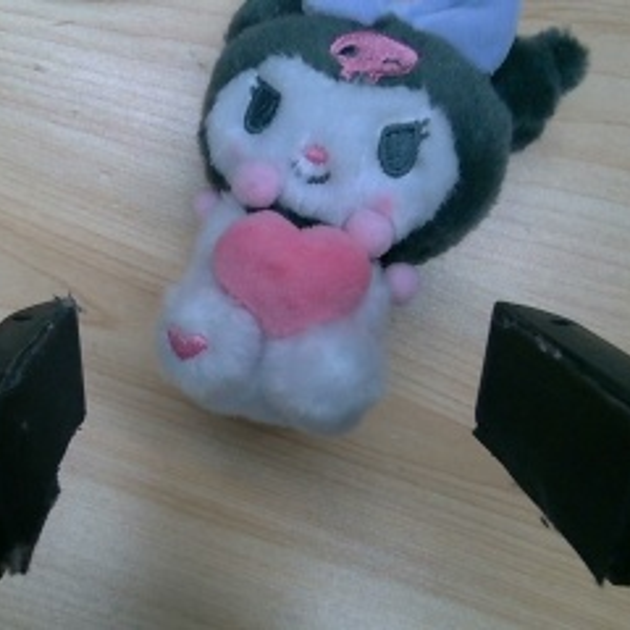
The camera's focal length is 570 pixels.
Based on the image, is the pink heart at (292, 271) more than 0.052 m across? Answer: No
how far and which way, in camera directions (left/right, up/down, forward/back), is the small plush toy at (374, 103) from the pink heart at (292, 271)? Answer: 0.018 m to the right, 0.035 m up, 0.008 m forward
